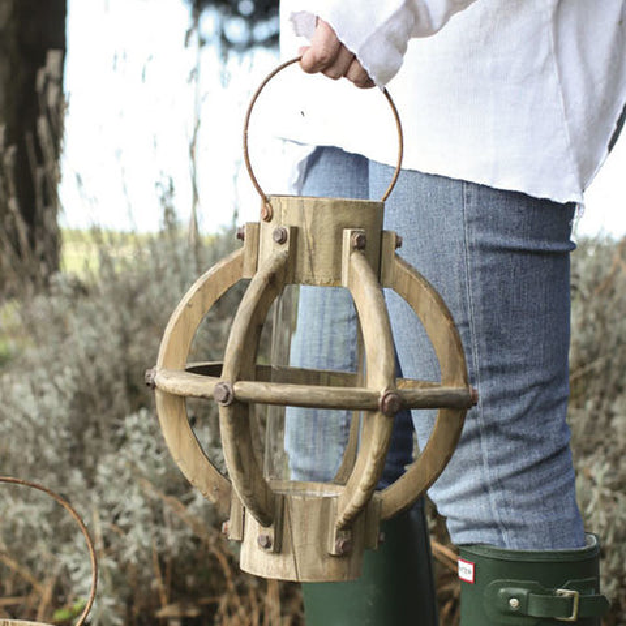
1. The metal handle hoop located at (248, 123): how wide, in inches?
6.7in
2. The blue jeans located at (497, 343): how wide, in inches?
13.0in
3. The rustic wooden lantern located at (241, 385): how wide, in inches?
13.1in
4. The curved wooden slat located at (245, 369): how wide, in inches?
1.1in
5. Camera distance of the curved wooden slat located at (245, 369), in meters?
1.480m
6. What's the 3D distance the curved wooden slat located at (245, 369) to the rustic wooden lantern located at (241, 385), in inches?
1.3in
